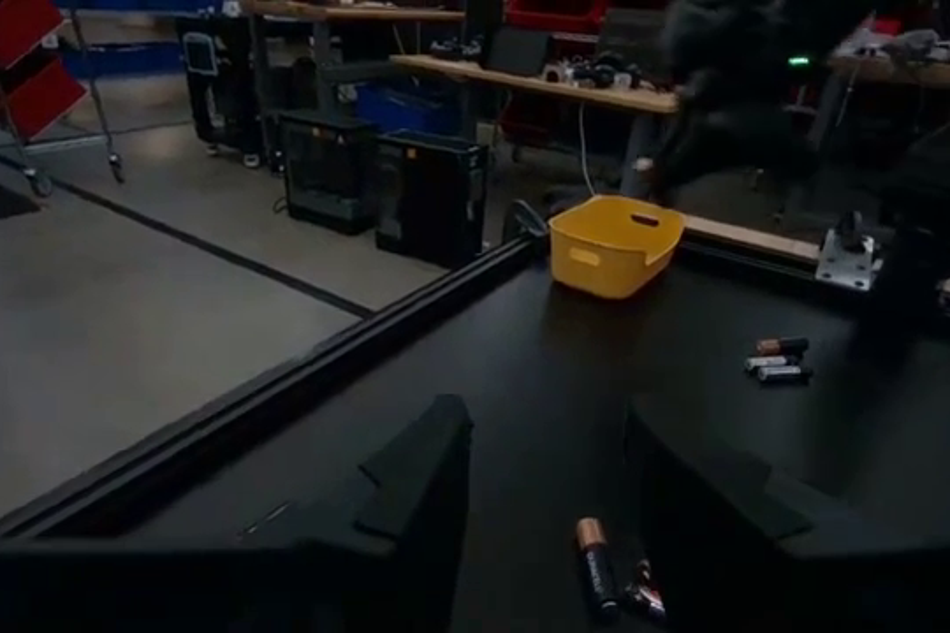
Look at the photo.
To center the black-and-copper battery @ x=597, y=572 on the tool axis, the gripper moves 4.4 cm right and 15.7 cm down.
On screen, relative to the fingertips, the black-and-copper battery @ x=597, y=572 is lower.
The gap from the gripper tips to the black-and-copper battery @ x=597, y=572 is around 20.5 cm.
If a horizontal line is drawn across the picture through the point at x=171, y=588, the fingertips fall above it.
